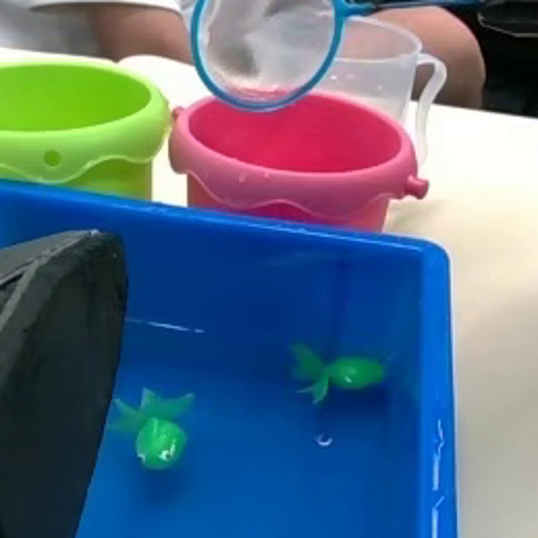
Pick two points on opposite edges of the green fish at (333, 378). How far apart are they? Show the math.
Physical size ≈ 3.3 cm
Opposite edges: (295, 371), (371, 386)
Apparent size = √((371 - 295)² + (386 - 371)²) = 77 px
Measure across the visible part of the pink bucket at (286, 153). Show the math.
Physical size ≈ 11.1 cm
Opposite edges: (170, 139), (415, 170)
Apparent size = √((415 - 170)² + (170 - 139)²) = 247 px
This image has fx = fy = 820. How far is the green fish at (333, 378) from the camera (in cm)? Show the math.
Distance = focal length × physical size / apparent size = 820 × 3.3 / 77 = 35.1 cm
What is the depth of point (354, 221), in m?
0.35
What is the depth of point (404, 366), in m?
0.31
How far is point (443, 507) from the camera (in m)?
0.21
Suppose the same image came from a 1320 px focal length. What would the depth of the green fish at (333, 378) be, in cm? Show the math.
Distance = focal length × physical size / apparent size = 1320 × 3.3 / 77 = 56.6 cm
